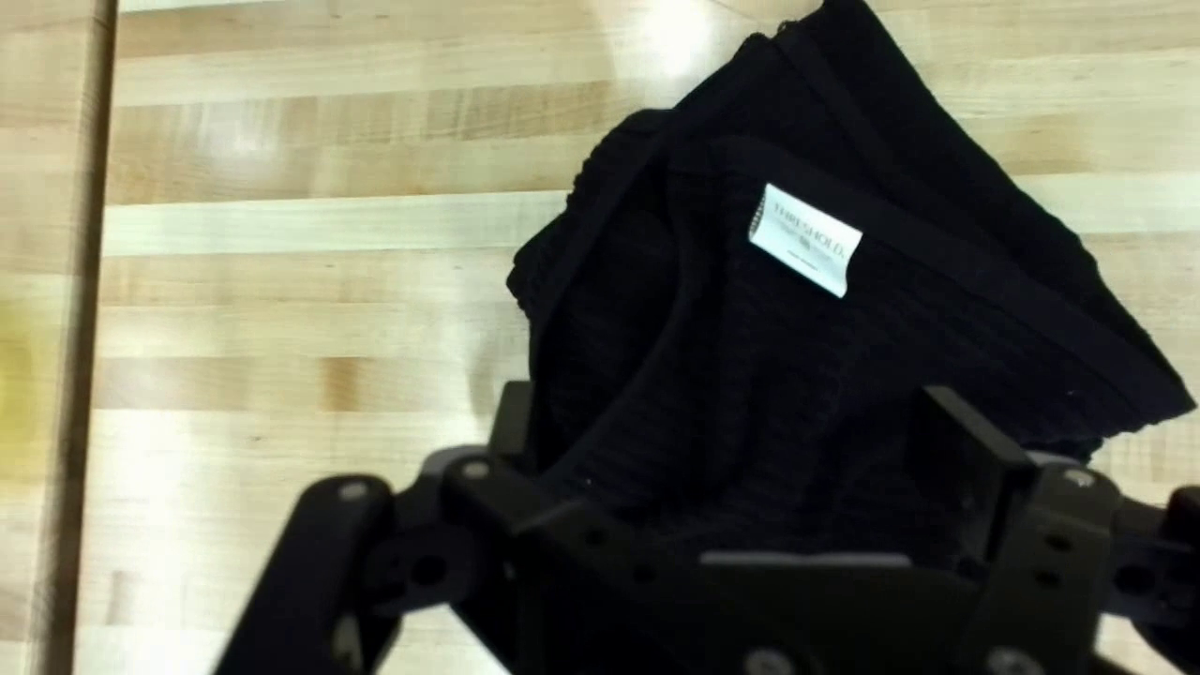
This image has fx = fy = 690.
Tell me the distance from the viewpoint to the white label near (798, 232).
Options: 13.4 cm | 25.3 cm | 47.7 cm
25.3 cm
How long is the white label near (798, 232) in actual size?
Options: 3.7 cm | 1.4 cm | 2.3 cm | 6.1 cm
3.7 cm
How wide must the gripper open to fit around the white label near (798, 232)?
2.3 cm
